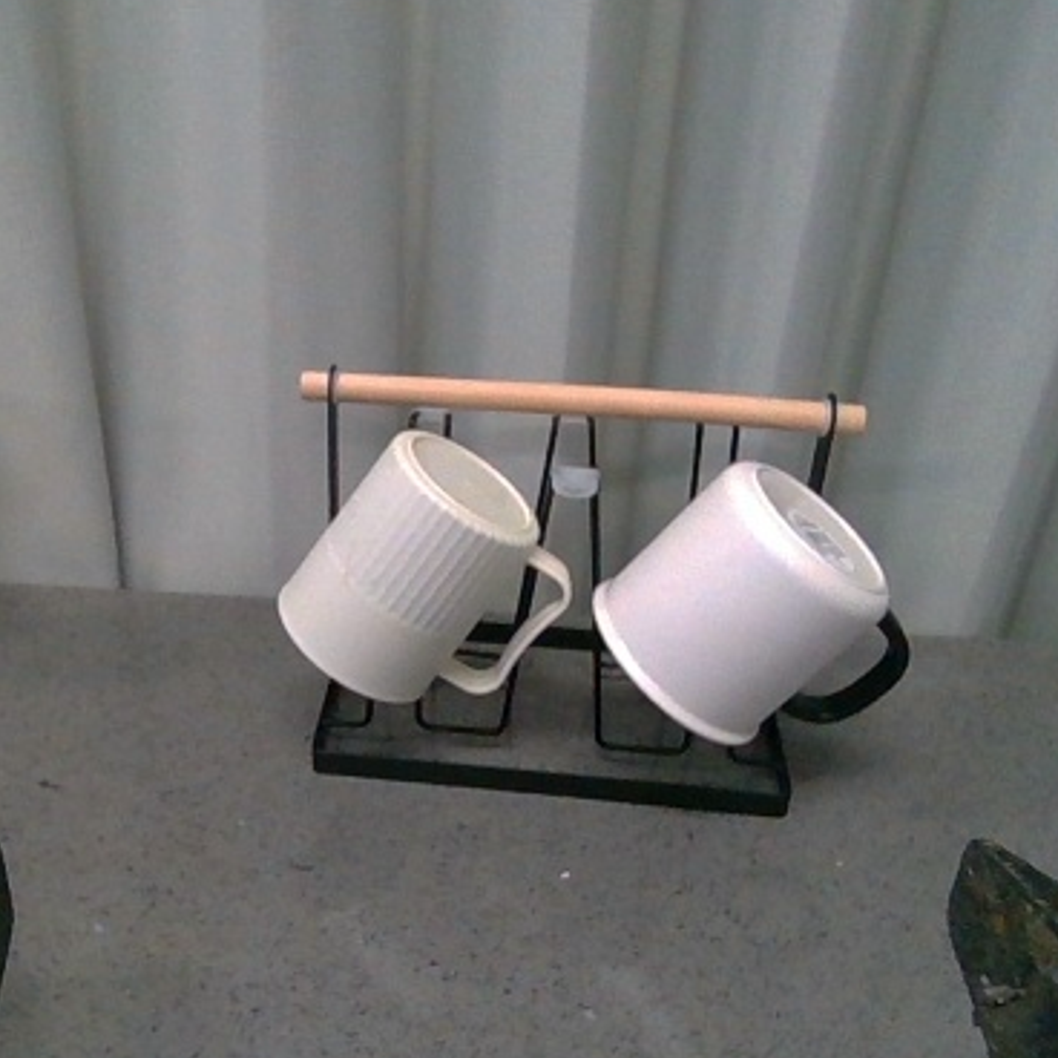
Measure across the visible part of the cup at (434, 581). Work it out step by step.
True size ≈ 11.5 cm
Endpoints: (351, 689), (511, 483)
Apparent size = √((511 − 351)² + (689 − 483)²) = 261 px
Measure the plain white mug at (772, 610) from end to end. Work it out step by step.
True size ≈ 10.9 cm
Endpoints: (664, 711), (856, 533)
Apparent size = √((856 − 664)² + (711 − 533)²) = 262 px
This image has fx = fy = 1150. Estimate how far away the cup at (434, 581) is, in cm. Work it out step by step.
Distance = focal length × true size / apparent size = 1150 × 11.5 / 261 = 50.7 cm
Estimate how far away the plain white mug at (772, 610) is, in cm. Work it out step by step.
Distance = focal length × true size / apparent size = 1150 × 10.9 / 262 = 47.8 cm
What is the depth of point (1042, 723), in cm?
59.7
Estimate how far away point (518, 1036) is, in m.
0.423
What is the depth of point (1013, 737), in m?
0.584
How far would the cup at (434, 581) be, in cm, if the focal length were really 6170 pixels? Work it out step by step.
Distance = focal length × true size / apparent size = 6170 × 11.5 / 261 = 271.9 cm
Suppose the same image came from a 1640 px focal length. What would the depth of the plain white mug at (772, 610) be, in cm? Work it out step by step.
Distance = focal length × true size / apparent size = 1640 × 10.9 / 262 = 68.2 cm
